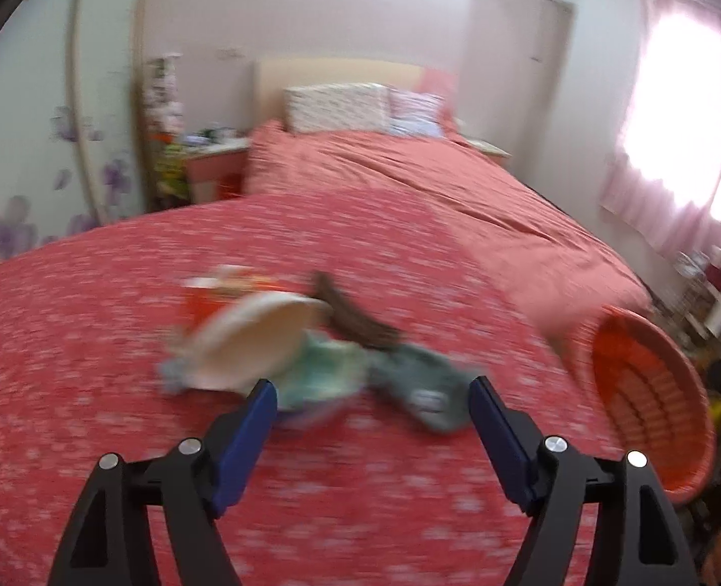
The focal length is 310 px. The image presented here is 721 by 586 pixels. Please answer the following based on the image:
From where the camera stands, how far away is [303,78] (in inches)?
63.52

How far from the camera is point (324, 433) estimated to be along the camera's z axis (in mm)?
177

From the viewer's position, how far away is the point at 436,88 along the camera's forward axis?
1868 mm

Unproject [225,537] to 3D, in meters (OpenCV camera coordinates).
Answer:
(-0.076, 0.131, 0.117)

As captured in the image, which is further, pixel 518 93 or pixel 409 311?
pixel 518 93

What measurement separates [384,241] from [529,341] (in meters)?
0.189

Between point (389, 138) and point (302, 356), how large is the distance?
1831 mm

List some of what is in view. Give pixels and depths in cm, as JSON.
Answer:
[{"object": "cream paper cup", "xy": [254, 346], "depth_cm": 16.0}, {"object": "pale green crumpled wrapper", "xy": [320, 375], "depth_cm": 17.2}, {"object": "desk", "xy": [124, 380], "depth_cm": 18.1}, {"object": "grey-green cloth", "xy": [426, 380], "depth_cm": 19.1}, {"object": "flowered red quilt", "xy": [375, 507], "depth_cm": 14.2}, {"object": "dark brown feather", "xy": [356, 320], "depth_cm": 23.7}]

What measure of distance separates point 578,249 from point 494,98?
1.900 metres

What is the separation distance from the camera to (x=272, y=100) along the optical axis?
1.645m

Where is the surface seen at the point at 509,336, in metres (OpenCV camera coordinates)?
(0.132, 0.037, 0.251)

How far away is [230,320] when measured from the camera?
152 millimetres

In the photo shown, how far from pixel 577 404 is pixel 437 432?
0.421ft

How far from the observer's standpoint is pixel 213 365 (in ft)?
0.496

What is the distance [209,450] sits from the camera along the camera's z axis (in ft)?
0.231

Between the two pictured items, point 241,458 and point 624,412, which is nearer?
point 241,458

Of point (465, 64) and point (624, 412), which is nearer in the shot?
point (624, 412)

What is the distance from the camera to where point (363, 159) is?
1364 mm
